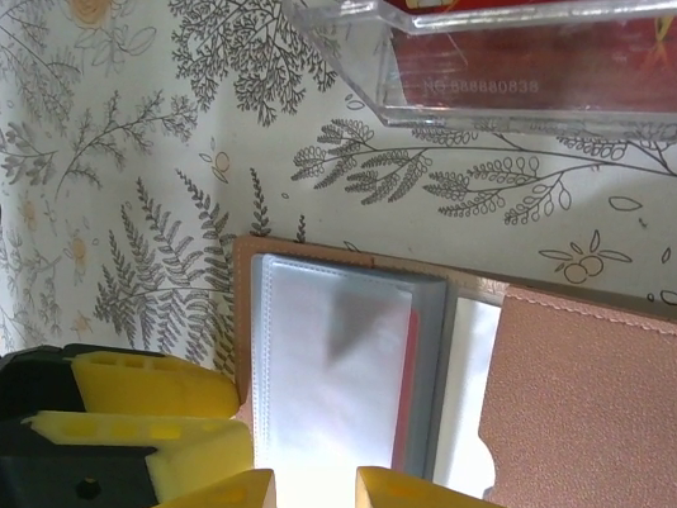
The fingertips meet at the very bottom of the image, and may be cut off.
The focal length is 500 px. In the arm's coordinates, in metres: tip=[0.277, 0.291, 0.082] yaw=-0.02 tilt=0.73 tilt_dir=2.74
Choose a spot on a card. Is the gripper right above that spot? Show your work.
Card: pixel (412, 368)
Where the gripper would land: (447, 400)
Error right in the image ≈ -0.009 m
Error up in the image ≈ 0.009 m
Image right, in the arm's axes = (cos(yaw), sin(yaw)) = (cos(-0.02), sin(-0.02)) = (1.000, -0.020)
Image up, in the arm's axes = (-sin(yaw), cos(yaw)) = (0.020, 1.000)
Move = error right * image right + error up * image up = -0.009 * (1.000, -0.020) + 0.009 * (0.020, 1.000) = (-0.009, 0.009) m
Target = tip + move = (0.277, 0.291) + (-0.009, 0.009) = (0.268, 0.300) m
Length of the move = sqrt((-0.009)^2 + 0.009^2) = 0.013 m
Lined up (within 0.02 m)? 0.013 < 0.02, so yes
